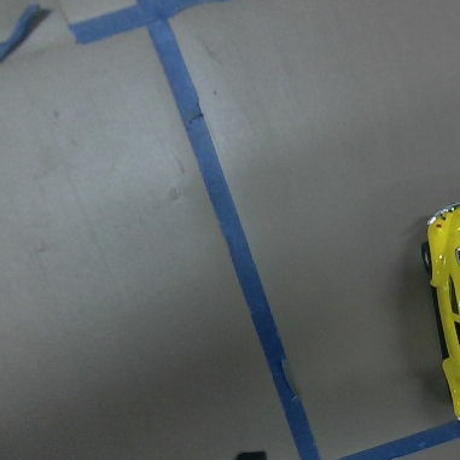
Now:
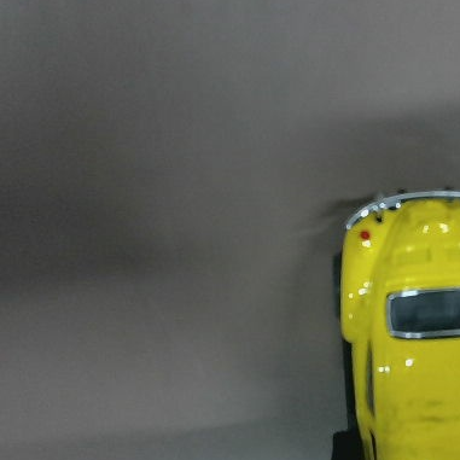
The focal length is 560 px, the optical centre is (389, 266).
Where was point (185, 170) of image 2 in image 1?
[420, 238]
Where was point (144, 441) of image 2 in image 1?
[411, 392]
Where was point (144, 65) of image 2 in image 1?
[398, 193]
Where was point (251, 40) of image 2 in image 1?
[444, 171]
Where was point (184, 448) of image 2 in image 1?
[432, 394]
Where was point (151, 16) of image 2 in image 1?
[400, 171]
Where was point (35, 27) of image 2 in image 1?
[352, 186]
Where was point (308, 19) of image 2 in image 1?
out of view
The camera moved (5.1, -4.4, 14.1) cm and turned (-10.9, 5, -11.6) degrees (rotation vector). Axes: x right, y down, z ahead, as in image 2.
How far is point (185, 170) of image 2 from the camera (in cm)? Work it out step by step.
Same point in image 1: (420, 238)
Lens distortion: small
Without the rotation = (420, 238) rotated by (10.9, -5, 11.6) degrees = (388, 132)
Parallax in x = 388 - 185 = 203 px
Pixels from centre = 388 - 389 = -1 px
Depth = (focal length × move right - pixels from centre × move ahead) / parallax = (560 × 5.1 - (-1) × 14.1) / 203 = (2856 - (-14.1)) / 203 = 2870.1 / 203 = 14.1 cm
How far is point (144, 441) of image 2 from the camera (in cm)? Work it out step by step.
Same point in image 1: (411, 392)
Lens distortion: small
Without the rotation = (411, 392) rotated by (10.9, -5, 11.6) degrees = (348, 281)
Parallax in x = 348 - 144 = 204 px
Pixels from centre = 348 - 389 = -41 px
Depth = (focal length × move right - pixels from centre × move ahead) / parallax = (560 × 5.1 - (-41) × 14.1) / 204 = (2856 - (-578.1)) / 204 = 3434.1 / 204 = 16.8 cm
